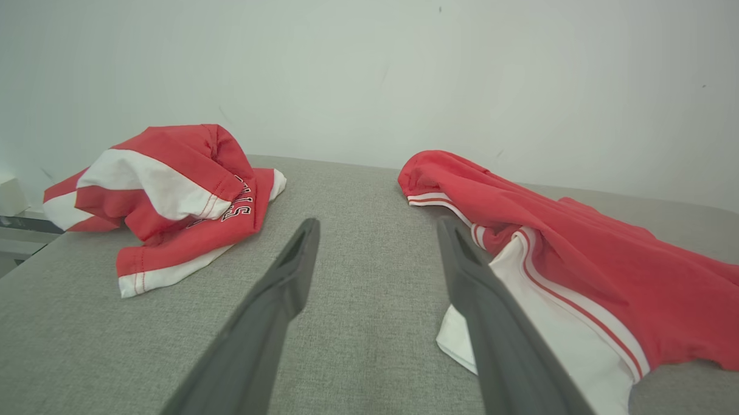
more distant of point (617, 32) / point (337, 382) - point (617, 32)
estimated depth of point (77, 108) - 60.9cm
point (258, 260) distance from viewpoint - 26.1cm
